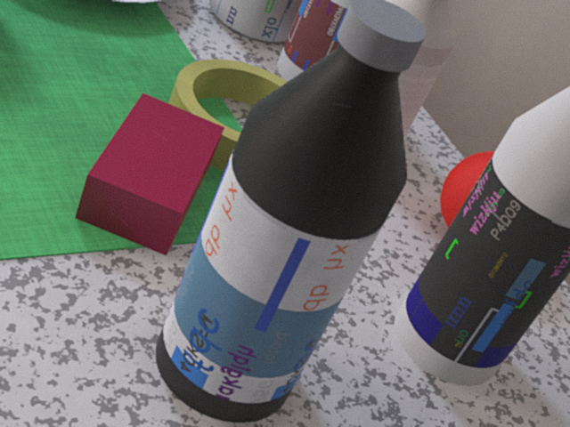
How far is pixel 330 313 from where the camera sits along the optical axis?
0.406m

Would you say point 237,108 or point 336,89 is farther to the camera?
point 237,108

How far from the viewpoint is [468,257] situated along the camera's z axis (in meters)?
0.468

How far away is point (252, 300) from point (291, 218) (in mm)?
46

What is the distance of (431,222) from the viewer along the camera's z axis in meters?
0.617

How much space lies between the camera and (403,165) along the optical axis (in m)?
0.372

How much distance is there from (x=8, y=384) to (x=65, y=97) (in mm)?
226

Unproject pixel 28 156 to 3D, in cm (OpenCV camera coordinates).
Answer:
(-14.2, -3.2, 52.2)

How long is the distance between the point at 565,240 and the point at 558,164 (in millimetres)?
40

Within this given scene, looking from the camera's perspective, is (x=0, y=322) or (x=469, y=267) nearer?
(x=0, y=322)

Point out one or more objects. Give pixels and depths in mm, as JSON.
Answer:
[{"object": "block", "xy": [150, 173], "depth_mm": 498}]

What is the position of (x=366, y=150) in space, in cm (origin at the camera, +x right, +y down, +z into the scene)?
(3.0, -2.3, 35.1)

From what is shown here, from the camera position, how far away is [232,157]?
38.2 centimetres

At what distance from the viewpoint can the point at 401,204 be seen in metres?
0.621

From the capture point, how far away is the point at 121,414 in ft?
1.356

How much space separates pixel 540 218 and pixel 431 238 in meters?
0.168

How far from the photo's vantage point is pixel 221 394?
1.376ft

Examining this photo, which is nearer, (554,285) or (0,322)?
(0,322)
